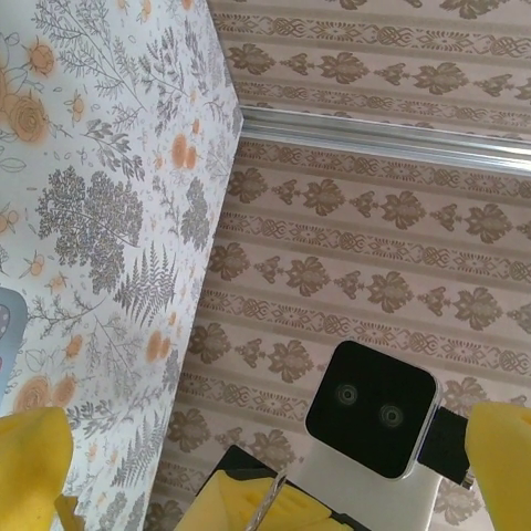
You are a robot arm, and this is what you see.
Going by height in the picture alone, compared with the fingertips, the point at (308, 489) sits lower.
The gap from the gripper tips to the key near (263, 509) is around 3 cm.
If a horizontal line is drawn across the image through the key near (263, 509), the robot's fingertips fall above it.
